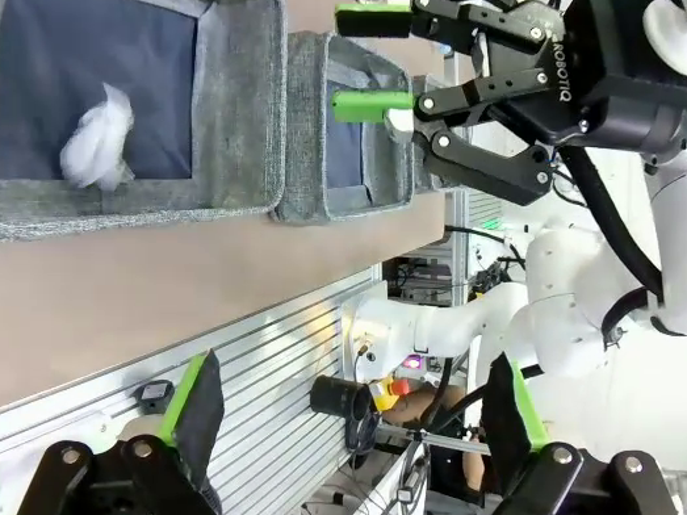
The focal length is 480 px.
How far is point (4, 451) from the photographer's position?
38.9 cm

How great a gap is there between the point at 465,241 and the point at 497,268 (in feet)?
0.94

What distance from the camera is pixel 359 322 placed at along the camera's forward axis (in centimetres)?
105.7

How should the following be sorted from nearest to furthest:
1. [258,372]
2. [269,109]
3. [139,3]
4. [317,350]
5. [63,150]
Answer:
[63,150], [139,3], [269,109], [258,372], [317,350]

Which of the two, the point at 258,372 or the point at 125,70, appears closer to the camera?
the point at 125,70

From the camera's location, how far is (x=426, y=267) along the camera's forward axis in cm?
247.9

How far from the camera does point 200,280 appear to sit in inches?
18.30

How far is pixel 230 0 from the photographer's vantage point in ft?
1.34

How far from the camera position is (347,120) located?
21.9 cm

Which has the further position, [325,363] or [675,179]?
[325,363]

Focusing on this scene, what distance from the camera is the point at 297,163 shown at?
51.9cm

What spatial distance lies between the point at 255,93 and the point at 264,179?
8.3 centimetres

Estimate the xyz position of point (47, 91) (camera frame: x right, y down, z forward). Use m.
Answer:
(-0.219, -0.123, 0.291)

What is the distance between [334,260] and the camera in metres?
0.70

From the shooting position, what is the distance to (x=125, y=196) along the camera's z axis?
363 mm

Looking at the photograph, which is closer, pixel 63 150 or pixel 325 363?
pixel 63 150

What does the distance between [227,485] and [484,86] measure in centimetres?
74.6

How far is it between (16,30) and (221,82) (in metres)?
0.21

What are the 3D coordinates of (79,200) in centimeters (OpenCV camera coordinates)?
(-20.1, -4.3, 32.4)

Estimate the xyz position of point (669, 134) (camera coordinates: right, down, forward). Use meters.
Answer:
(0.162, -0.060, 0.193)

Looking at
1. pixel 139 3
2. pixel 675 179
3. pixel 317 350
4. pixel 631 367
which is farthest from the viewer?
pixel 631 367

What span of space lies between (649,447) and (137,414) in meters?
4.14

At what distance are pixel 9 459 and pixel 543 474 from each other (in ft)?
1.74
